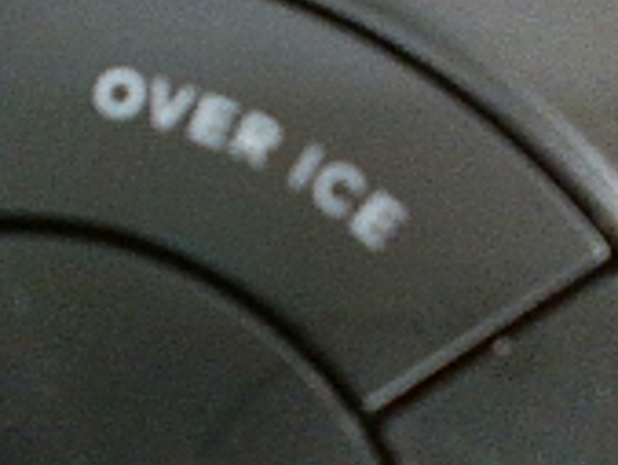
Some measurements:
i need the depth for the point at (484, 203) 5.1 cm
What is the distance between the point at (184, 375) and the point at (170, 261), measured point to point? 0.5 cm
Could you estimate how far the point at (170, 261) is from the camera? 5.1 cm
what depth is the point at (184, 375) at 5.0 cm
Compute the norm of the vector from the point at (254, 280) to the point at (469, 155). 1.1 cm
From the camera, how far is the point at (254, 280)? 5.1 cm
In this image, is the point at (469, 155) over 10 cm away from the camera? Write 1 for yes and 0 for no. 0
